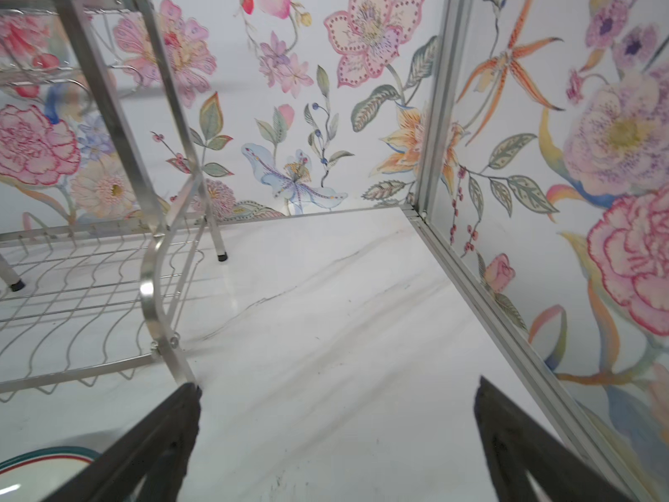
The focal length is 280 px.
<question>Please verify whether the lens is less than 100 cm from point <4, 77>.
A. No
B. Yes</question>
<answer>B</answer>
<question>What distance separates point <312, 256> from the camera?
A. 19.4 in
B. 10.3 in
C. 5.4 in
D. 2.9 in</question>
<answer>A</answer>
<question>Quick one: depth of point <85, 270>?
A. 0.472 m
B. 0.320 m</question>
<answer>A</answer>
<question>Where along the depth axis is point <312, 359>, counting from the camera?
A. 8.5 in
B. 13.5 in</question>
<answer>B</answer>
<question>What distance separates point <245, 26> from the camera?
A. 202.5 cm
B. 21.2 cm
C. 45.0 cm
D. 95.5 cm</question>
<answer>C</answer>
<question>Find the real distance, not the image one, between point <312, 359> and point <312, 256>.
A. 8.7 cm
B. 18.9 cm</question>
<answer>B</answer>
